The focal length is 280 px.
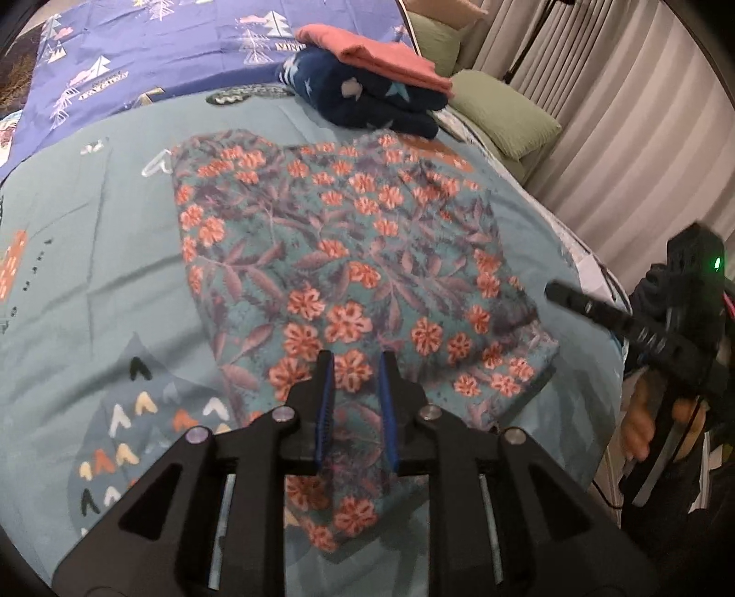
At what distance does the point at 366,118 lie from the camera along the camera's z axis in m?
0.320

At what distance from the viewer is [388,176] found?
0.220 metres

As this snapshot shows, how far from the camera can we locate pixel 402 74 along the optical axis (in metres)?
0.280

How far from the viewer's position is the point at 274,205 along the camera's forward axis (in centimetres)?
18.1

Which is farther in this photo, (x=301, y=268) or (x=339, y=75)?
(x=339, y=75)

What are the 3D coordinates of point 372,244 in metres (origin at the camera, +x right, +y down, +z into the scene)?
(0.010, -0.028, 0.174)

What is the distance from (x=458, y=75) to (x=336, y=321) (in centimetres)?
143.3

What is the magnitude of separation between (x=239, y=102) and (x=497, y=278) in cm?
39.7

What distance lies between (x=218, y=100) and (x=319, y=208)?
307mm

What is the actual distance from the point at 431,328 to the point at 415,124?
330 millimetres

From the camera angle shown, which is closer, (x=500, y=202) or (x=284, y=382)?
(x=284, y=382)

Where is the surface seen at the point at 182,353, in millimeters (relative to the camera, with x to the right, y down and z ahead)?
(-93, 34, 127)

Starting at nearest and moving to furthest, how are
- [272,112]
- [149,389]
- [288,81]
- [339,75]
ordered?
1. [149,389]
2. [339,75]
3. [272,112]
4. [288,81]

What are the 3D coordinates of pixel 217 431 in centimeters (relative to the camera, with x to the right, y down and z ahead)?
(-6.7, 6.8, 11.1)

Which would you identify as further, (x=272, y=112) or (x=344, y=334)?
(x=272, y=112)

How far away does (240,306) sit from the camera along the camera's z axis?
0.128 m

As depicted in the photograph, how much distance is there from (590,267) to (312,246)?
525mm

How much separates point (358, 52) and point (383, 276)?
0.279 metres

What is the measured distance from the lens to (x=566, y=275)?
29.2cm

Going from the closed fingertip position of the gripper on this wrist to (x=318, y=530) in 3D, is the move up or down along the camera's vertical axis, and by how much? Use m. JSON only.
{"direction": "down", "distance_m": 0.062}

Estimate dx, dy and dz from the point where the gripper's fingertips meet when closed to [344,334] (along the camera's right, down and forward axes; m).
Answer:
(-0.005, -0.014, 0.001)

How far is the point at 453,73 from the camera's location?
1058 mm

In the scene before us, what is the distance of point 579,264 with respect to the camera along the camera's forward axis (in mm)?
457

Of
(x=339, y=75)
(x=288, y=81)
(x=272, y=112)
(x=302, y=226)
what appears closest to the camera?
(x=302, y=226)

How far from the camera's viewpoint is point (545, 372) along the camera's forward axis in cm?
18.8

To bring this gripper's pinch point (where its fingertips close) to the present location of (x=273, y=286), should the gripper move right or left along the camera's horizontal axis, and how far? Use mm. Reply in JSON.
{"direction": "left", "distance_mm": 41}

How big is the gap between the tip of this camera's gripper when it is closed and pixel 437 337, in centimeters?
4.7
